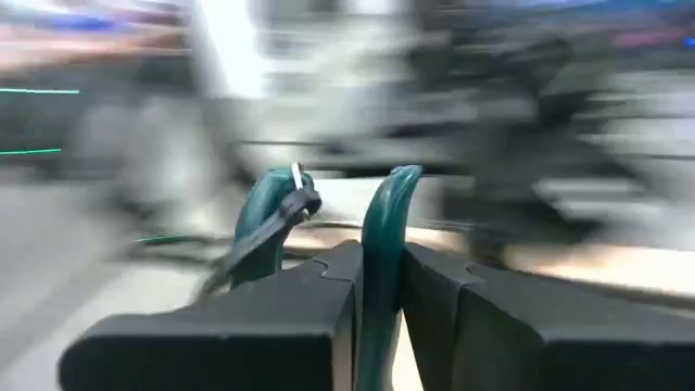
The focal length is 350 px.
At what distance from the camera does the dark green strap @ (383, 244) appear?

9.3 cm

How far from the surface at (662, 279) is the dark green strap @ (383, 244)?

61.1 cm

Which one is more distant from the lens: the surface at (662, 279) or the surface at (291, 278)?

The surface at (662, 279)

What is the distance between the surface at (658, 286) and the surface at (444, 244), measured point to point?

29.8 cm

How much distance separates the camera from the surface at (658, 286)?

49.2 cm

